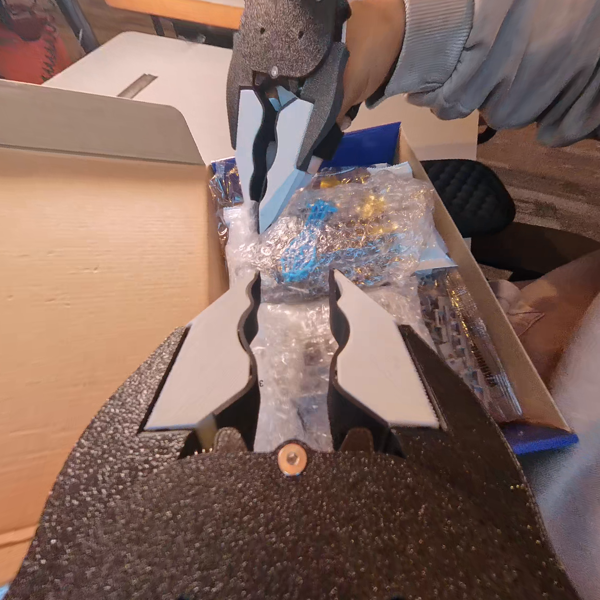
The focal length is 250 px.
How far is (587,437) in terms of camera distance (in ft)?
0.539

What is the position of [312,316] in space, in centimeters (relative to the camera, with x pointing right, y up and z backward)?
(0.9, -1.2, -18.4)

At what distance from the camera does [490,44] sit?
7.45 inches

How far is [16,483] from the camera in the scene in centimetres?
14.0

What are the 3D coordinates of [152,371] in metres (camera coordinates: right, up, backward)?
(-0.045, -0.021, -0.076)

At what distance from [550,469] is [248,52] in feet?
1.165

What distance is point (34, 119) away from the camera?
225 millimetres

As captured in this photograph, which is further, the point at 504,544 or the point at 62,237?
the point at 62,237

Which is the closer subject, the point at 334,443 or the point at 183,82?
the point at 334,443

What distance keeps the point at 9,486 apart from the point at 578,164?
7.778 feet

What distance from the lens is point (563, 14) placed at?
18.6 cm

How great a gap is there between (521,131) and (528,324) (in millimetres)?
2085

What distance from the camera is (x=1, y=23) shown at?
136.3 centimetres

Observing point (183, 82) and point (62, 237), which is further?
point (183, 82)

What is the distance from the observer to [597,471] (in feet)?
0.523

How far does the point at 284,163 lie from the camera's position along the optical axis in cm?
18.8

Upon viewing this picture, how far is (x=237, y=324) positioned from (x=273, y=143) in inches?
7.06
